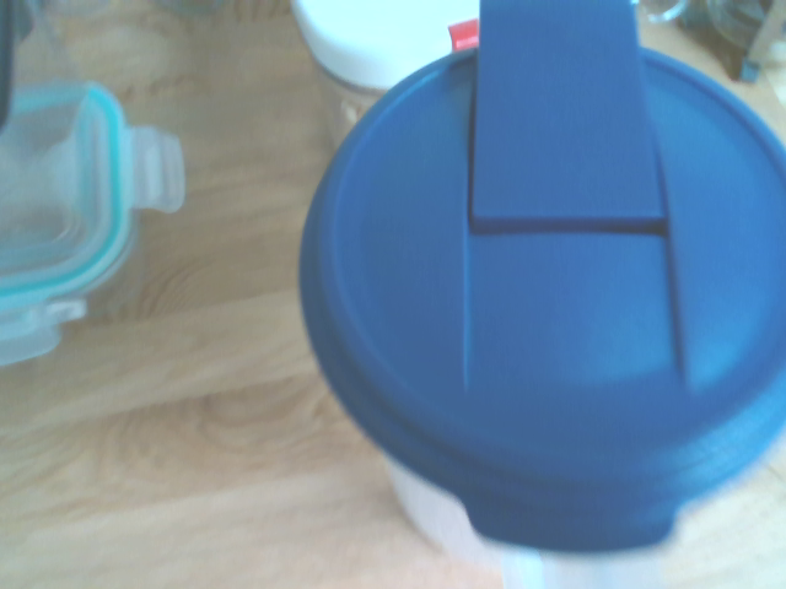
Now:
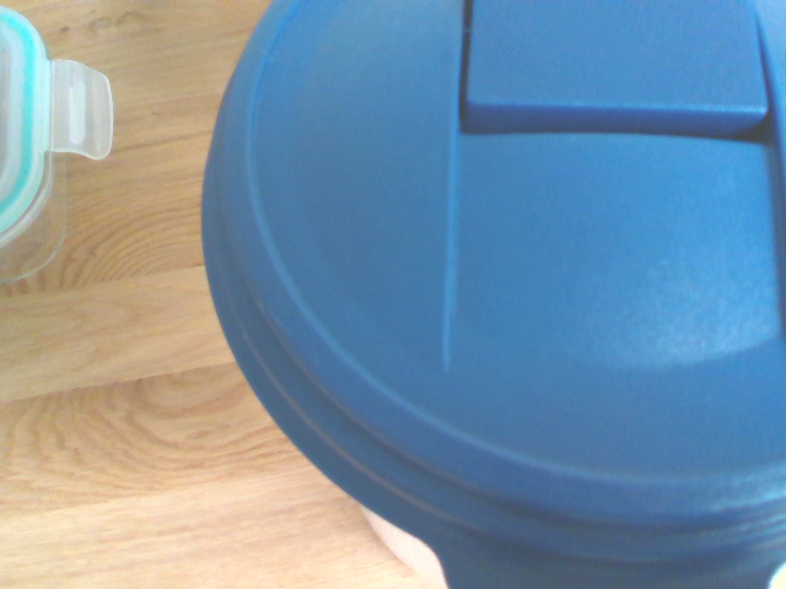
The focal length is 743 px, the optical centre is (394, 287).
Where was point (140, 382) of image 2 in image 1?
[208, 398]
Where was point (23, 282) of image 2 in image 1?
[107, 315]
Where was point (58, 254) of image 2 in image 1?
[134, 290]
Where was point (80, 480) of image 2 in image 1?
[161, 481]
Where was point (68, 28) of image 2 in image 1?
[133, 89]
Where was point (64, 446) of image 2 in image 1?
[146, 453]
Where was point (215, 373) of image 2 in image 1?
[270, 389]
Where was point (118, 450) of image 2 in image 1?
[192, 456]
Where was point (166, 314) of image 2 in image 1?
[227, 340]
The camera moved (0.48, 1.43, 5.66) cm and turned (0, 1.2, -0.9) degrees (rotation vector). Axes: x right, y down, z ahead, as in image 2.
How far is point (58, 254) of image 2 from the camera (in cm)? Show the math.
Same point in image 1: (134, 290)
Lens distortion: small
Without the rotation = (134, 290) rotated by (0, -1.2, 0.9) degrees = (116, 286)
Shift in x = 116 - 58 = 58 px
Pixels from centre = 116 - 394 = -278 px
Depth = (focal length * move right - pixels from centre * move ahead) / shift = (743 * 0.48 - (-278) * 5.66) / 58 = (356.64 - (-1573.48)) / 58 = 1930.12 / 58 = 33.3 cm
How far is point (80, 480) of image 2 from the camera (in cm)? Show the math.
Same point in image 1: (161, 481)
Lens distortion: small
Without the rotation = (161, 481) rotated by (0, -1.2, 0.9) degrees = (141, 479)
Shift in x = 141 - 80 = 61 px
Pixels from centre = 141 - 394 = -253 px
Depth = (focal length * move right - pixels from centre * move ahead) / shift = (743 * 0.48 - (-253) * 5.66) / 61 = (356.64 - (-1431.98)) / 61 = 1788.62 / 61 = 29.3 cm
